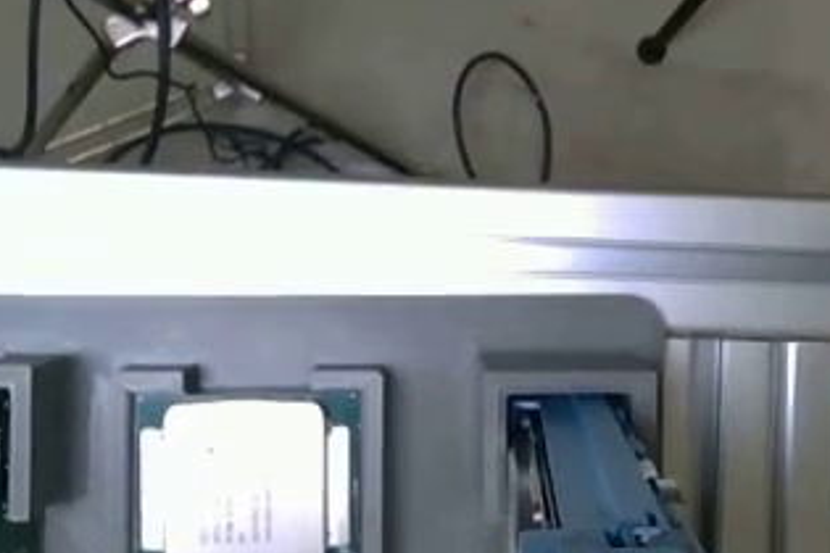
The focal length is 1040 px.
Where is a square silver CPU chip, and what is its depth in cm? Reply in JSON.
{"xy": [233, 477], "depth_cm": 23.2}
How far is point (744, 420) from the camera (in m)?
0.28
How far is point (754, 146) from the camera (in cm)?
114.4
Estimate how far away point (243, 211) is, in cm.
26.6
